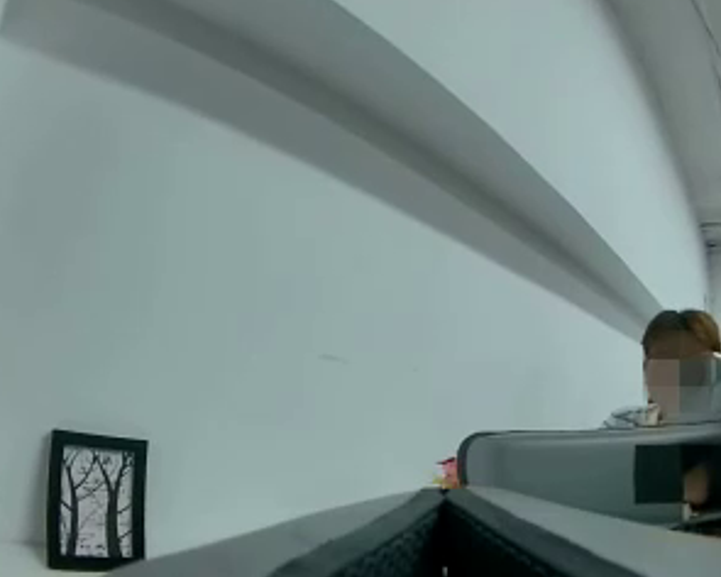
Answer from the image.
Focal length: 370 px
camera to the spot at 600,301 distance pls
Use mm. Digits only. 1247
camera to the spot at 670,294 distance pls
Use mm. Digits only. 1485
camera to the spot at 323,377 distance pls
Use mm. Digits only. 573
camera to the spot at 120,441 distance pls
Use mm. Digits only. 397
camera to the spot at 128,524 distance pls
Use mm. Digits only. 362
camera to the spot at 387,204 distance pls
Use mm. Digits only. 676
